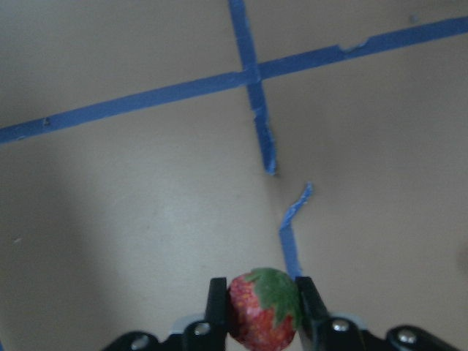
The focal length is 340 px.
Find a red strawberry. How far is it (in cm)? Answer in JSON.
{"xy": [265, 317], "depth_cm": 12.8}
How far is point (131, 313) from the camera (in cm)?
24.6
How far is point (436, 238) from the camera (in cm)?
21.7
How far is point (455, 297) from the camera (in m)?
0.23
